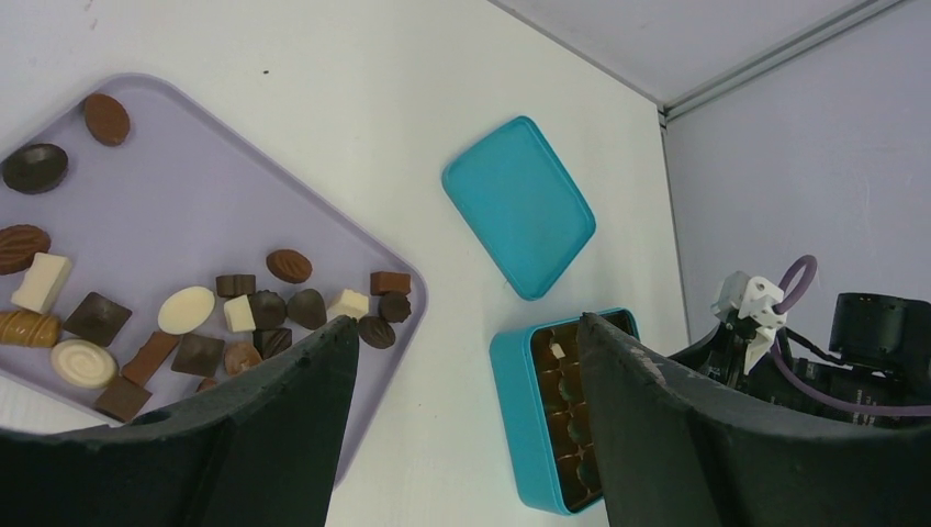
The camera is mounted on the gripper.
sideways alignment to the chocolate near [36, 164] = left 10.7 inches
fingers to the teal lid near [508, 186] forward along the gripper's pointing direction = 14.0 inches
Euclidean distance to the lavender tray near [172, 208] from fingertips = 12.1 inches
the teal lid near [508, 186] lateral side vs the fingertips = right
